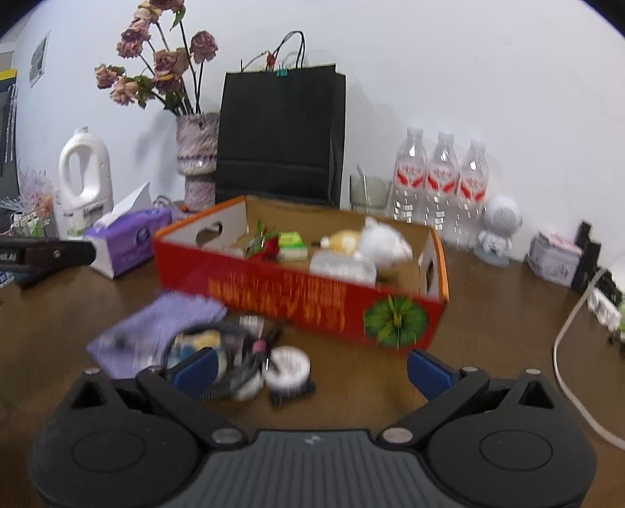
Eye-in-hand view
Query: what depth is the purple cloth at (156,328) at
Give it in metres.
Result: About 0.268 metres.
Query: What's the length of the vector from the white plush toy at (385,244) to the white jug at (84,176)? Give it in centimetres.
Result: About 57.3 centimetres.
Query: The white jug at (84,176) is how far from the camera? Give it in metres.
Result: About 0.417 metres.
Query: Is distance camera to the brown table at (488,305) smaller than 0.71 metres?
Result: Yep.
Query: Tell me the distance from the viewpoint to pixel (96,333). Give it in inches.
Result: About 10.1 inches.
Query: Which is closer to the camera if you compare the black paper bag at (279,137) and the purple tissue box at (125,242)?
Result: The purple tissue box.
